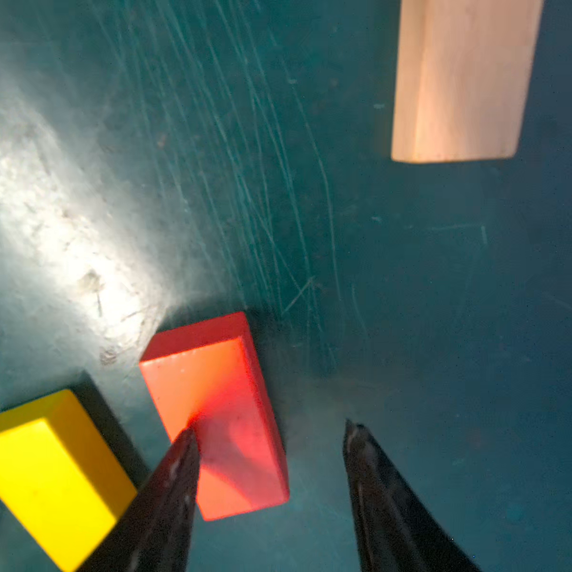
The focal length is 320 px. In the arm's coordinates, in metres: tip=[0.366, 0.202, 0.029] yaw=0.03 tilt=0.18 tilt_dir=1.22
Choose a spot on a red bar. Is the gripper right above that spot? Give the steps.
Red bar: pixel (215, 411)
Spot straight below the gripper: (278, 445)
Error right in the image ~ -0.020 m
Error up in the image ~ 0.013 m
Image right, in the arm's axes = (cos(yaw), sin(yaw)) = (cos(0.03), sin(0.03)) = (1.000, 0.030)
Image up, in the arm's axes = (-sin(yaw), cos(yaw)) = (-0.030, 1.000)
Move = error right * image right + error up * image up = -0.020 * (1.000, 0.030) + 0.013 * (-0.030, 1.000) = (-0.020, 0.012) m
Target = tip + move = (0.366, 0.202) + (-0.020, 0.012) = (0.346, 0.214) m
Distance to move = sqrt((-0.020)**2 + 0.012**2) = 0.023 m
Lined up (within 0.02 m)? 0.023 >= 0.02, so no
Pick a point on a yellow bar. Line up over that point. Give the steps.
Yellow bar: pixel (46, 470)
Spot straight below the gripper: (278, 445)
Error right in the image ~ -0.073 m
Error up in the image ~ -0.008 m
Image right, in the arm's axes = (cos(yaw), sin(yaw)) = (cos(0.03), sin(0.03)) = (1.000, 0.030)
Image up, in the arm's axes = (-sin(yaw), cos(yaw)) = (-0.030, 1.000)
Move = error right * image right + error up * image up = -0.073 * (1.000, 0.030) + (-0.008) * (-0.030, 1.000) = (-0.073, -0.010) m
Target = tip + move = (0.366, 0.202) + (-0.073, -0.010) = (0.293, 0.192) m
Distance to move = sqrt((-0.073)**2 + (-0.010)**2) = 0.074 m
Lined up to begin with (within 0.02 m)? 0.074 >= 0.02, so no
